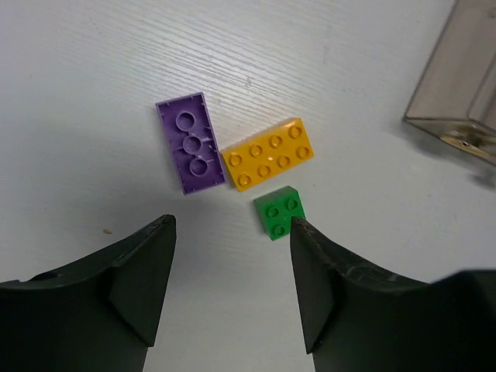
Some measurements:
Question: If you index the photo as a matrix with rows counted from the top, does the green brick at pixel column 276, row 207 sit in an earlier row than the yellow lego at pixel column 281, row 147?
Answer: no

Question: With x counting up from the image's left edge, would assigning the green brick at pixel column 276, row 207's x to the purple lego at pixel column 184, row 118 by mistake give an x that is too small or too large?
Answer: too large

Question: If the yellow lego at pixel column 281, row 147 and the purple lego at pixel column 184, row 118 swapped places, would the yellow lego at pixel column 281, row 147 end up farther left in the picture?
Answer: yes

